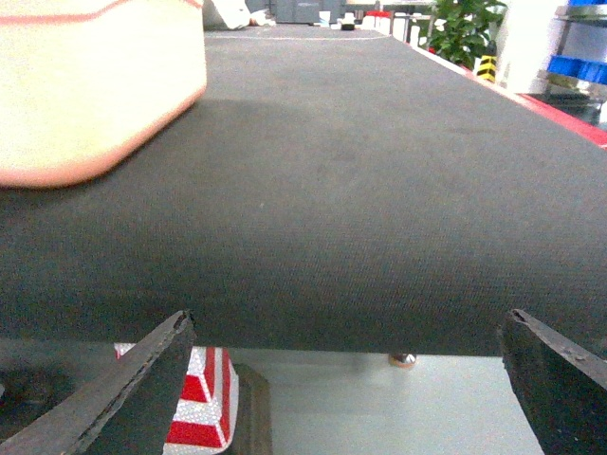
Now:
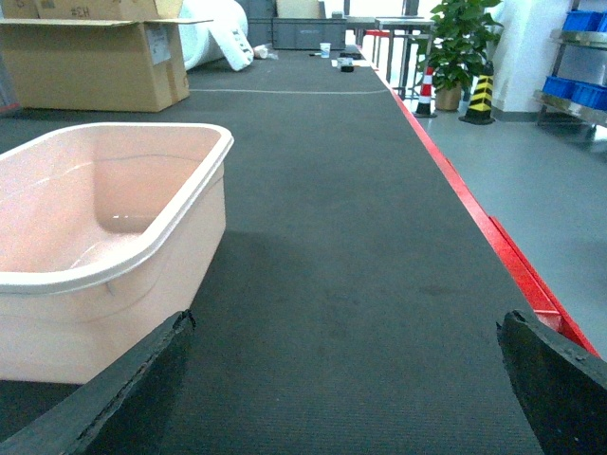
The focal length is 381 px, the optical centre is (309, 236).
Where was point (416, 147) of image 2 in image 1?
[426, 62]
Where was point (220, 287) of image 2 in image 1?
[194, 130]
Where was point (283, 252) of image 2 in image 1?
[274, 111]
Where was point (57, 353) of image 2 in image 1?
out of view
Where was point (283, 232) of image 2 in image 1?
[275, 101]
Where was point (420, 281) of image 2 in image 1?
[446, 126]
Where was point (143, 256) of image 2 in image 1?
out of view
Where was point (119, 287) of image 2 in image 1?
out of view
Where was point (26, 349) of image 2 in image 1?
out of view
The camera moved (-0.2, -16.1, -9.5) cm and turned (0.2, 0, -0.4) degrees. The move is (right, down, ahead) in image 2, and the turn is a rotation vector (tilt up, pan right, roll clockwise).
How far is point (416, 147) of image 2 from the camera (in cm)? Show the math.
Same point in image 1: (426, 62)
Lens distortion: small
Without the rotation = (426, 62) rotated by (-0.2, 0, 0.4) degrees = (427, 64)
Shift in y = 64 − 147 = -83 px
Pixels from centre = 64 − 236 = -172 px
Depth = (focal length × move down − pixels from centre × move ahead) ÷ shift = (381 × (-16.1) − (-172) × (-9.5)) ÷ (-83) = (-6134.1 − 1634) ÷ (-83) = -7768.1 ÷ (-83) = 93.6 cm
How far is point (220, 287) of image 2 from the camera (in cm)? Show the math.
Same point in image 1: (194, 130)
Lens distortion: small
Without the rotation = (194, 130) rotated by (-0.2, 0, 0.4) degrees = (195, 131)
Shift in y = 131 − 287 = -156 px
Pixels from centre = 131 − 236 = -105 px
Depth = (focal length × move down − pixels from centre × move ahead) ÷ shift = (381 × (-16.1) − (-105) × (-9.5)) ÷ (-156) = (-6134.1 − 997.5) ÷ (-156) = -7131.6 ÷ (-156) = 45.7 cm
